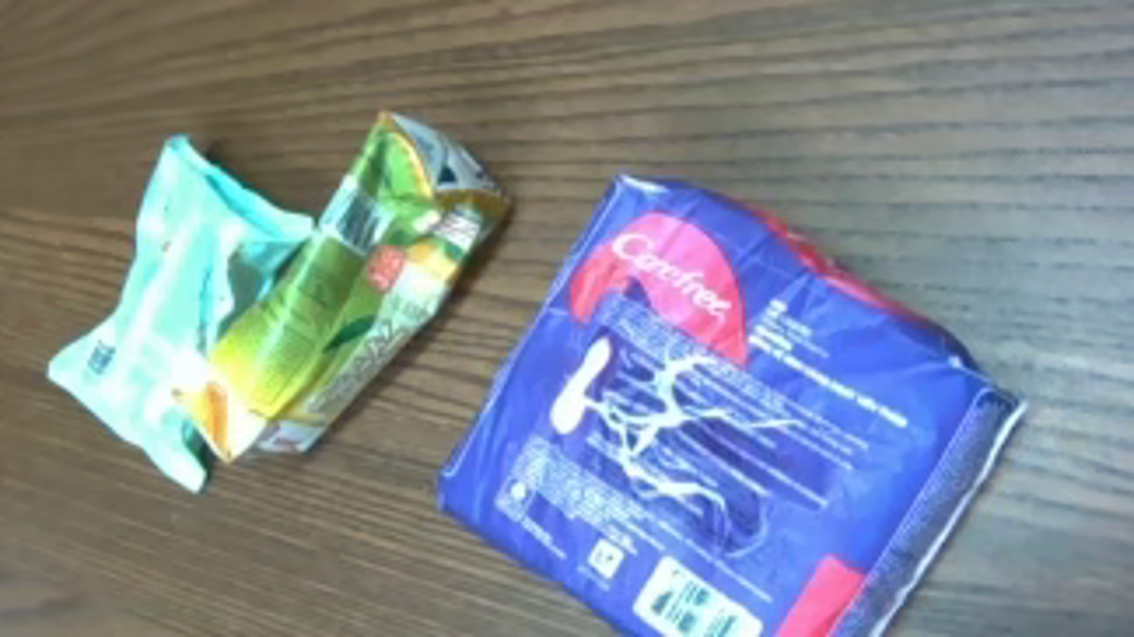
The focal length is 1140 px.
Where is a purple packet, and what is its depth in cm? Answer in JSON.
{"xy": [726, 453], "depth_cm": 31.7}
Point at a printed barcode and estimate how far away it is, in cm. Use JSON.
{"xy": [705, 624], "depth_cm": 31.4}
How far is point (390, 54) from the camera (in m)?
0.46
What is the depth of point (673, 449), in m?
0.32
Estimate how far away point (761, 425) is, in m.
0.31
